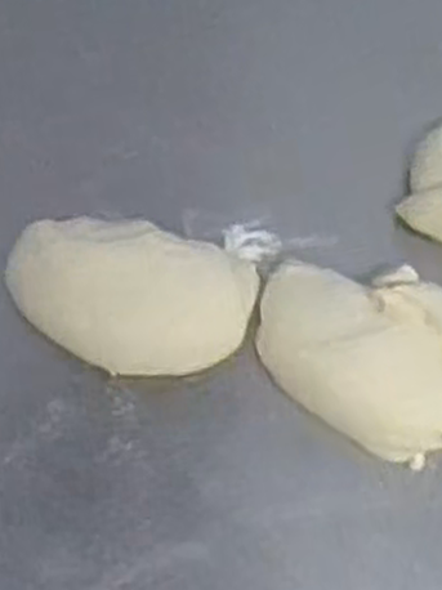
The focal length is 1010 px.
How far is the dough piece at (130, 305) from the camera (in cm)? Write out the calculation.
Endpoints: (7, 255), (244, 338)
Physical size ~ 13.8 cm
Size in the image = sqrt((244 - 7)**2 + (338 - 255)**2) = 251 px
Depth = focal length * physical size / size in the image = 1010 * 13.8 / 251 = 55.5 cm
